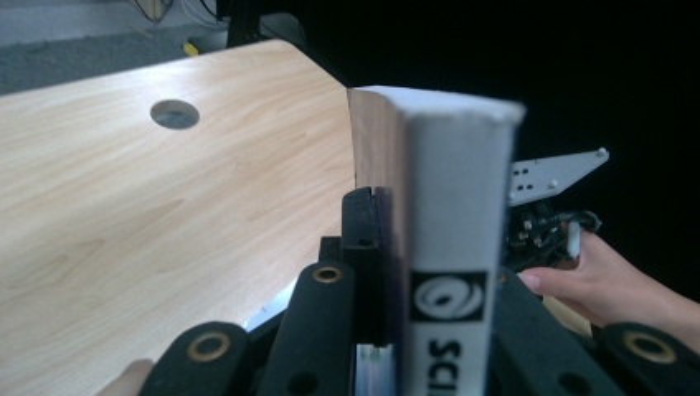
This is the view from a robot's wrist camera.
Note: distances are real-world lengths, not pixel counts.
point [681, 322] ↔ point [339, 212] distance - 30.9 cm.
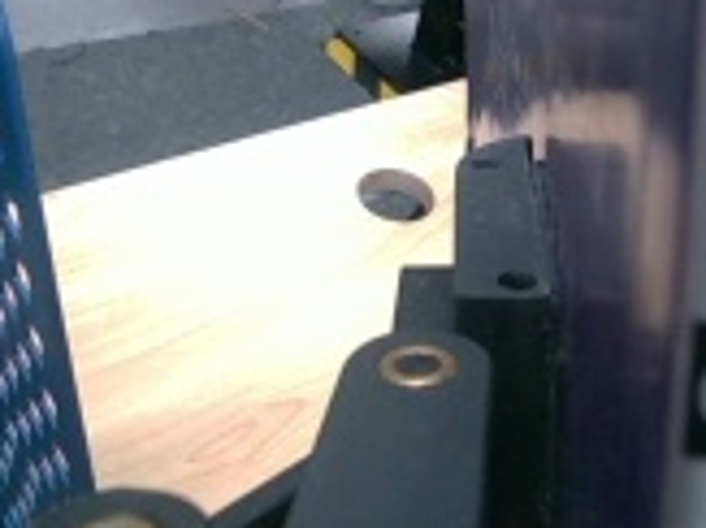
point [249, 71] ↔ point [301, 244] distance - 119.8 cm.
